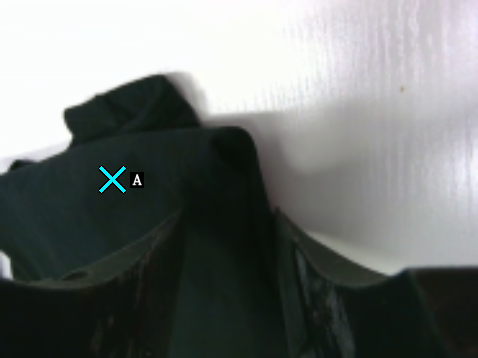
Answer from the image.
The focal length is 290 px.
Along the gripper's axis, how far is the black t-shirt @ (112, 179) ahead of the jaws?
27 mm
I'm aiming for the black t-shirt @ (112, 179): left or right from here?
left
